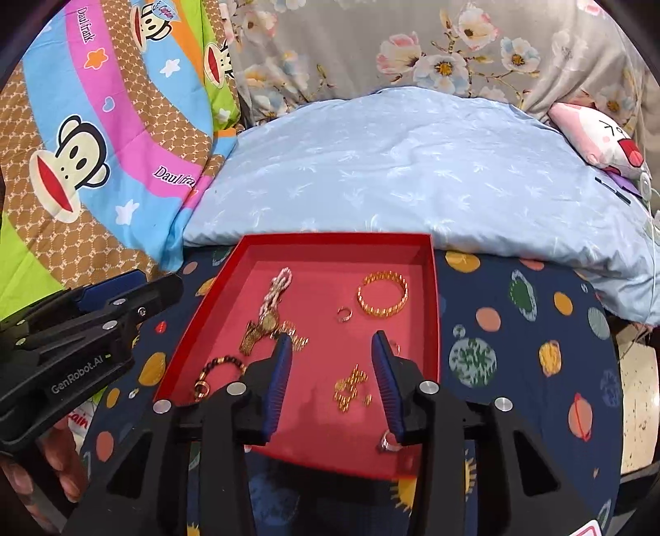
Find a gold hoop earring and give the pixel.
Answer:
(347, 314)

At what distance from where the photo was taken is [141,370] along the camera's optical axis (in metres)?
0.261

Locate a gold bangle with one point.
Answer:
(382, 294)

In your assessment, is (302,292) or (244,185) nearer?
(302,292)

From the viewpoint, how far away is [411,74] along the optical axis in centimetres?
70.4

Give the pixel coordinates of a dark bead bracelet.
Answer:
[218, 373]

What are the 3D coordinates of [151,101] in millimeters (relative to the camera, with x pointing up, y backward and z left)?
(467, -424, 478)

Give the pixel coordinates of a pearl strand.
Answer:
[277, 290]

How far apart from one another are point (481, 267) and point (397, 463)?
24.5cm

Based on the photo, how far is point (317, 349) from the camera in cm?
25.3

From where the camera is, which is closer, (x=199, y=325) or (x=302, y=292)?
(x=199, y=325)

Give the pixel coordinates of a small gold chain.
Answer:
[351,388]

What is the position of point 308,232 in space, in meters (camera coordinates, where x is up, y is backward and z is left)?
(0.060, -0.336, 0.031)

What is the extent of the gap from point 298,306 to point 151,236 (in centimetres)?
29.9

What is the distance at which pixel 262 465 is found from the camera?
17.5 cm

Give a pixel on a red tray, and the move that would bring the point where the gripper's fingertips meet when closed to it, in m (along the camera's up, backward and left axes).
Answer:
(330, 241), offset (0.080, -0.180, 0.003)

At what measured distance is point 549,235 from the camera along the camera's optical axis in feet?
0.849

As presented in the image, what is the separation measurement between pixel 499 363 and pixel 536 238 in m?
0.189

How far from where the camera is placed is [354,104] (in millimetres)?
790

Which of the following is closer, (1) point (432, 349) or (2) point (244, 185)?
(1) point (432, 349)

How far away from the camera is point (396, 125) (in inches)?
23.83

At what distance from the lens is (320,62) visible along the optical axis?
2.385ft

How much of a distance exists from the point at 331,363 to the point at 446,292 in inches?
5.90
